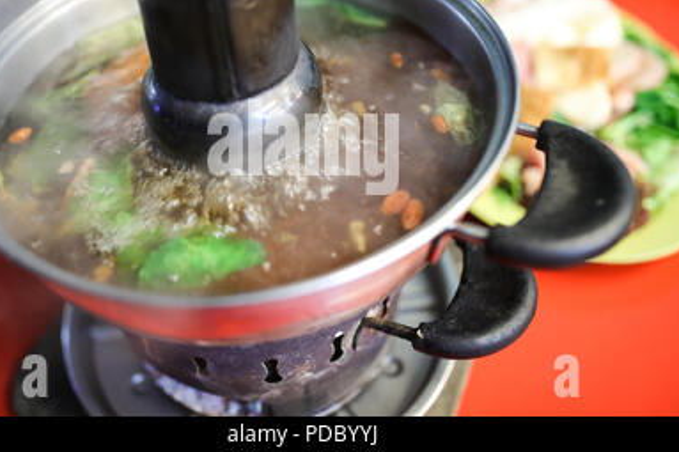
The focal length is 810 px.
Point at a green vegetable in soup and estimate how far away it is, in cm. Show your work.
Pixel: (199, 261)
Edges: (139, 272), (263, 247)
Span in pixels = √((263 - 139)² + (272 - 247)²) = 126 px
Physical span ≈ 6.3 cm
Depth = focal length × physical span / span in pixels = 810 × 6.3 / 126 = 40.5 cm
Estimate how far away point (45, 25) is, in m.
0.475
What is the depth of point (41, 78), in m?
0.494
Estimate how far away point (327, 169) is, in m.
0.435
